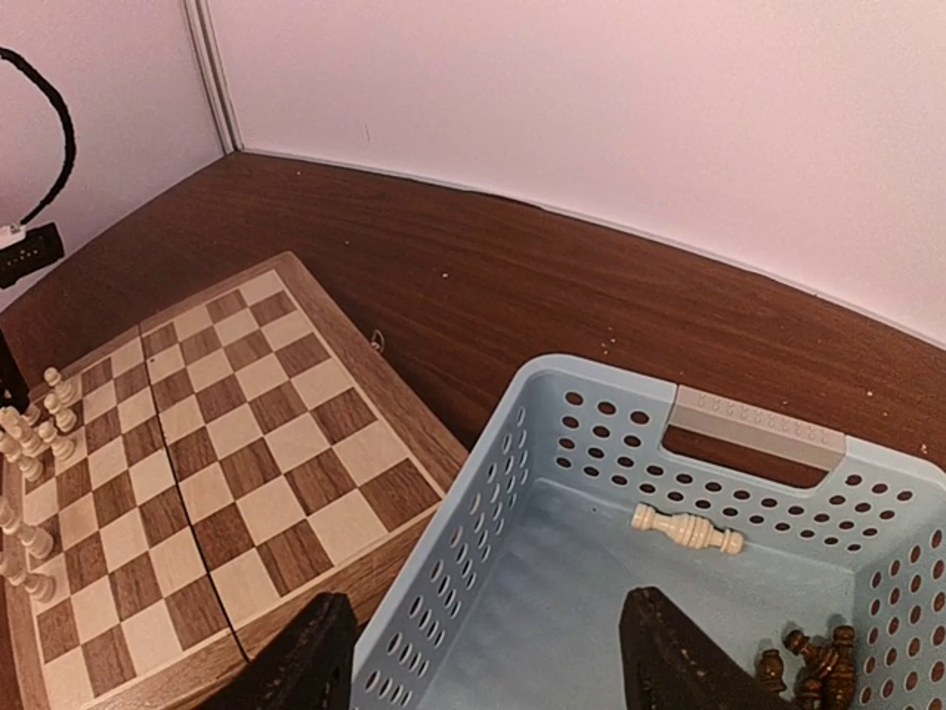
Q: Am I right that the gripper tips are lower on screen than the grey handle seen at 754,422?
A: Yes
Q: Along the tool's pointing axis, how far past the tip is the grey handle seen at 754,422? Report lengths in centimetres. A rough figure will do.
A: Approximately 9 centimetres
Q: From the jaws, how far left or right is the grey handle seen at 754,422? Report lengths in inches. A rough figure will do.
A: Right 4 inches
